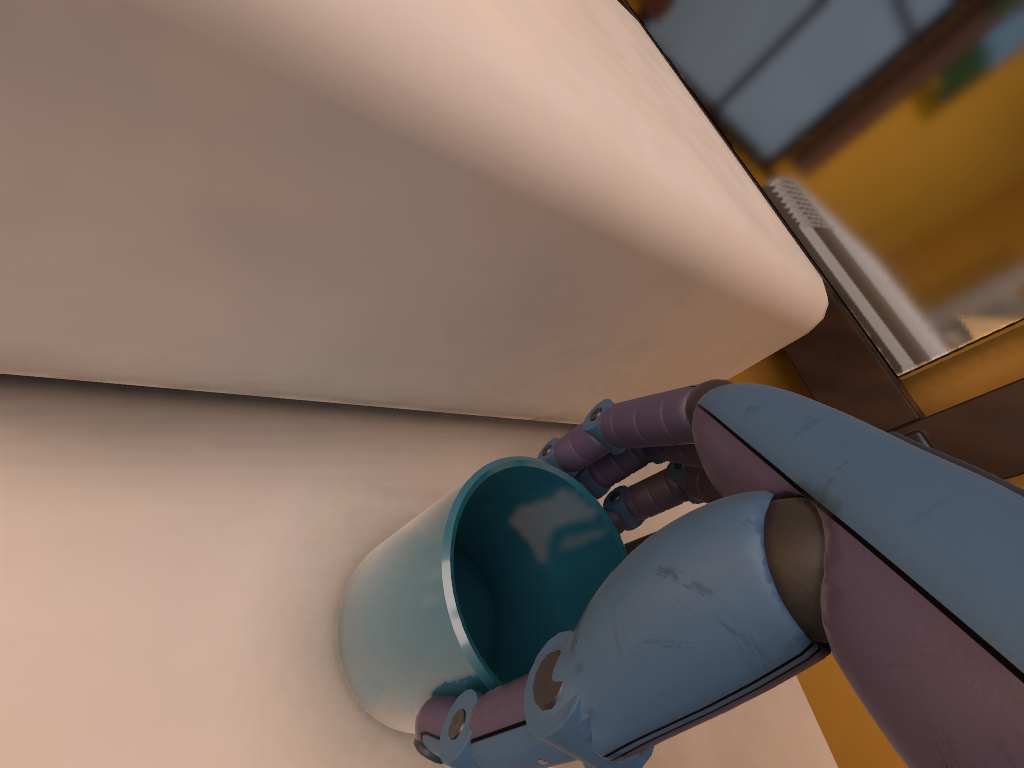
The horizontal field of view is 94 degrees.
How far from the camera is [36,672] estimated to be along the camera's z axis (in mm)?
143

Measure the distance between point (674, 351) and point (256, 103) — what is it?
0.231 meters

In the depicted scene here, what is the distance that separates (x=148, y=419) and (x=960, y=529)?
24.5cm

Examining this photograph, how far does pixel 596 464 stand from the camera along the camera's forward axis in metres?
0.206

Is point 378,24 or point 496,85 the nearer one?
point 378,24

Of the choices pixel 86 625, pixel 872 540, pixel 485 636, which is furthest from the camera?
pixel 485 636

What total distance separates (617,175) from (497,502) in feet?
0.450

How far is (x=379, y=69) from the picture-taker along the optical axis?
11.1 centimetres

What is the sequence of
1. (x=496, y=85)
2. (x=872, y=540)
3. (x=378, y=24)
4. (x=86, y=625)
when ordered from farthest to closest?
1. (x=86, y=625)
2. (x=496, y=85)
3. (x=378, y=24)
4. (x=872, y=540)

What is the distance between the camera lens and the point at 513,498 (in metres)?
0.204

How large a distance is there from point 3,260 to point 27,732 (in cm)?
13.2

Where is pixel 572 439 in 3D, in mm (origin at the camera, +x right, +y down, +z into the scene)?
(24, 22, 190)

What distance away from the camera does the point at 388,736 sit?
0.189m

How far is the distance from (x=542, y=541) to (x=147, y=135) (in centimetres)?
19.1

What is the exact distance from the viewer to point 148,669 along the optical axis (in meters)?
0.157

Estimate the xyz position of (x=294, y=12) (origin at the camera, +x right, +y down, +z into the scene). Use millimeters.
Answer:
(-45, -76, 98)

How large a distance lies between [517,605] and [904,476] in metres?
0.190

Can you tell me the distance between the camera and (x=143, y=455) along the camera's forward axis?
187 millimetres

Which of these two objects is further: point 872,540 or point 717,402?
point 717,402

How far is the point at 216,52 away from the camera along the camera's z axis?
0.320 feet

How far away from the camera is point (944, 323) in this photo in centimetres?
39.5

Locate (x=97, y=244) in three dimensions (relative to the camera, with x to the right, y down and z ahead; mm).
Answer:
(-111, -37, 128)
